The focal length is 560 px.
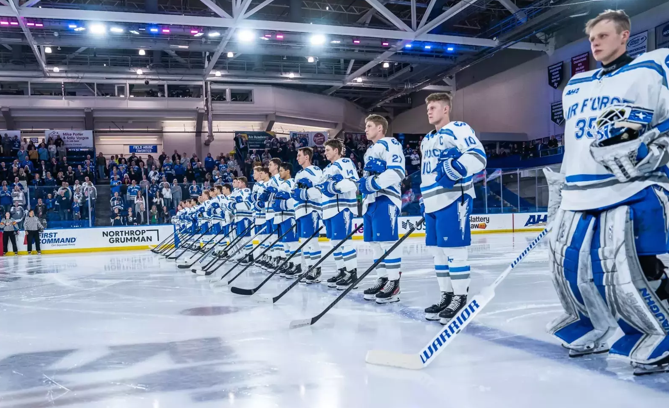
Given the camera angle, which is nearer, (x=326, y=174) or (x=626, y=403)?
(x=626, y=403)

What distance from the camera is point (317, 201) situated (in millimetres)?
6094

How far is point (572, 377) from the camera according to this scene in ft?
7.71

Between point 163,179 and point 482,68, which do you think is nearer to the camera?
point 163,179

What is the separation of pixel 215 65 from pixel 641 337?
69.6 ft

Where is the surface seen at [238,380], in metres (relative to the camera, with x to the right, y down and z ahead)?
(-0.43, 0.79, 2.50)

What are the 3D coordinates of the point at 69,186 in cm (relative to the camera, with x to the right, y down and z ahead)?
(-651, -42, 1370)

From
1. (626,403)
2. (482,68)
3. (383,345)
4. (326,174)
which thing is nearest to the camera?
(626,403)

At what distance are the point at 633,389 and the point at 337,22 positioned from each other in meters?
16.1

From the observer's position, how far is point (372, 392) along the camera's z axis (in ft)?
7.42

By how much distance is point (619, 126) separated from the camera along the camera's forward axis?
2131 mm

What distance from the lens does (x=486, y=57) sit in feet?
60.3

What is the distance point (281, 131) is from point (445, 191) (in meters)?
24.3

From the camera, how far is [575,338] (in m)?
2.62

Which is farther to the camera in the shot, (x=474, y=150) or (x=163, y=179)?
(x=163, y=179)

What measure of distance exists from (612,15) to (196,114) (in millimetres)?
23042

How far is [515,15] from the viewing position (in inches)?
629

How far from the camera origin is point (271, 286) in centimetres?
598

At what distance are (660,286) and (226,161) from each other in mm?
19195

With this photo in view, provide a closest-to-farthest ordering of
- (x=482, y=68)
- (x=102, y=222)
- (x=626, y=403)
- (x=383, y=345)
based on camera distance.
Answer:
(x=626, y=403) → (x=383, y=345) → (x=102, y=222) → (x=482, y=68)

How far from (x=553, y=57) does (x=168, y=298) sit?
17754 millimetres

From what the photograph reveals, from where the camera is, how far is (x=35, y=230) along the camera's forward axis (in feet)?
43.4

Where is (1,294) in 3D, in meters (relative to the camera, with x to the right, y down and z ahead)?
(-3.66, 0.99, 6.14)
